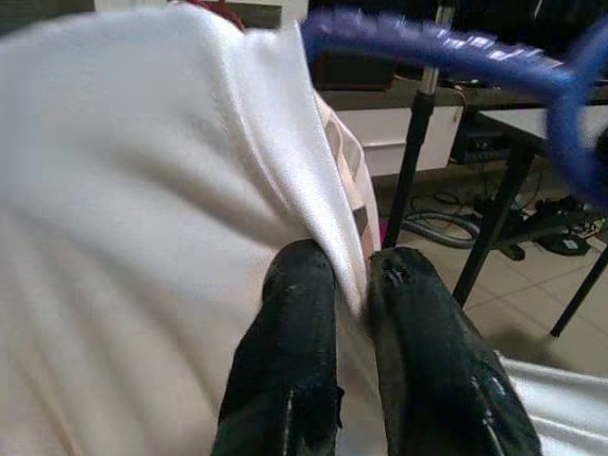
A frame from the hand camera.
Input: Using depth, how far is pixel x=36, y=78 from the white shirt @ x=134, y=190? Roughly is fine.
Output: 3 centimetres.
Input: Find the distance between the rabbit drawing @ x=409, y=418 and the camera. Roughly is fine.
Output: Not found.
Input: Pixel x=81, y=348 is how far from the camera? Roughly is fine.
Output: 13 centimetres.
